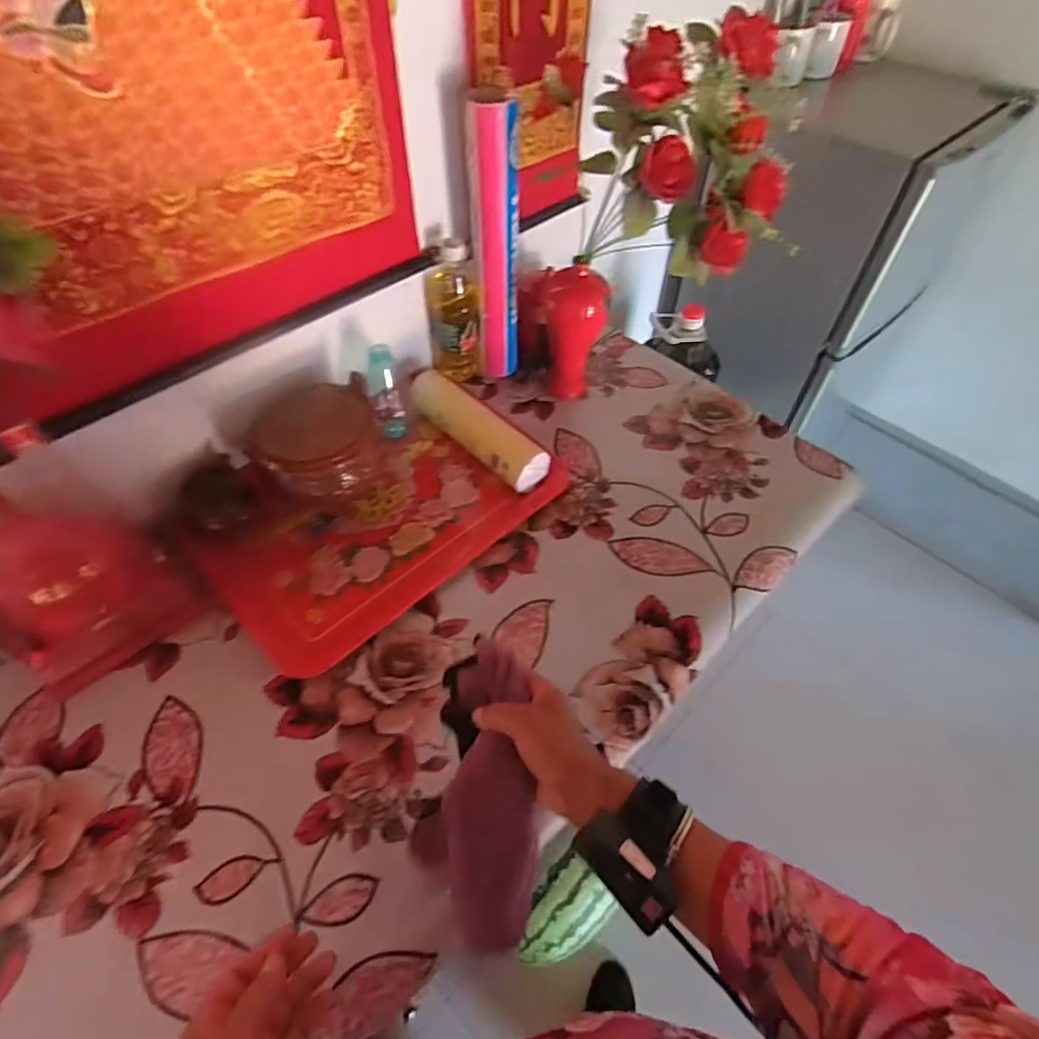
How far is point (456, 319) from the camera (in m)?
0.81
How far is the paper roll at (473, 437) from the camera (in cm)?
81.5
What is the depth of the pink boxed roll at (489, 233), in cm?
79.3
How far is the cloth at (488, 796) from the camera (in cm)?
44.8
